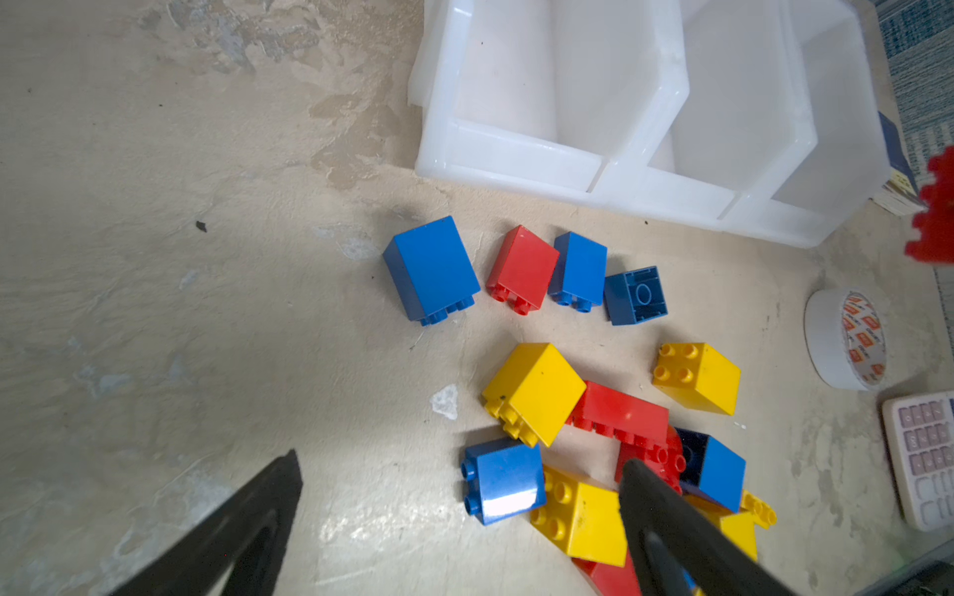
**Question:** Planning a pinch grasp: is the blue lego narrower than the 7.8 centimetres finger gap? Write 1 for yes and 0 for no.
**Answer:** 1

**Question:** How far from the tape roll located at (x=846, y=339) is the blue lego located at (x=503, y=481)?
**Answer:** The actual distance between the blue lego and the tape roll is close to 35.5 centimetres.

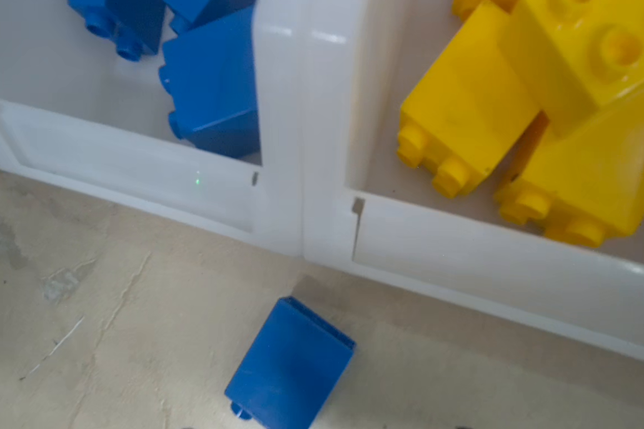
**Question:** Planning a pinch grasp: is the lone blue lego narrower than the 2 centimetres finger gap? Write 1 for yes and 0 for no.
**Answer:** 0

